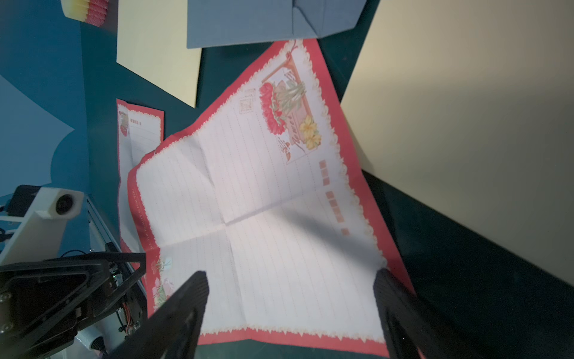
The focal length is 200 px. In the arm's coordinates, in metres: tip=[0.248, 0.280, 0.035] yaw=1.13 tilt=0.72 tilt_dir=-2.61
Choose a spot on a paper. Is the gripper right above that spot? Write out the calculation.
Paper: pixel (254, 206)
Going straight down, the gripper lands at: (315, 259)
Gap right in the picture ≈ -0.048 m
Gap up in the picture ≈ 0.023 m
Picture right, in the arm's axes = (cos(yaw), sin(yaw)) = (cos(1.13), sin(1.13)) = (0.427, 0.904)
Picture up, in the arm's axes = (-sin(yaw), cos(yaw)) = (-0.904, 0.427)
Move = gap right × picture right + gap up × picture up = -0.048 × (0.427, 0.904) + 0.023 × (-0.904, 0.427) = (-0.041, -0.034) m
Target = tip + move = (0.248, 0.280) + (-0.041, -0.034) = (0.207, 0.246) m
Length of the move = √((-0.041)² + (-0.034)²) = 0.053 m
Lined up (within 0.02 m)? 0.053 ≥ 0.02, so no
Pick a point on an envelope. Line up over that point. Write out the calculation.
Envelope: pixel (222, 21)
Going straight down, the gripper lands at: (315, 259)
Gap right in the picture ≈ -0.065 m
Gap up in the picture ≈ 0.137 m
Picture right, in the arm's axes = (cos(yaw), sin(yaw)) = (cos(1.13), sin(1.13)) = (0.427, 0.904)
Picture up, in the arm's axes = (-sin(yaw), cos(yaw)) = (-0.904, 0.427)
Move = gap right × picture right + gap up × picture up = -0.065 × (0.427, 0.904) + 0.137 × (-0.904, 0.427) = (-0.152, 0.000) m
Target = tip + move = (0.248, 0.280) + (-0.152, 0.000) = (0.096, 0.280) m
Length of the move = √((-0.152)² + 0.000²) = 0.152 m
Lined up before moving (within 0.02 m)? 0.152 ≥ 0.02, so no
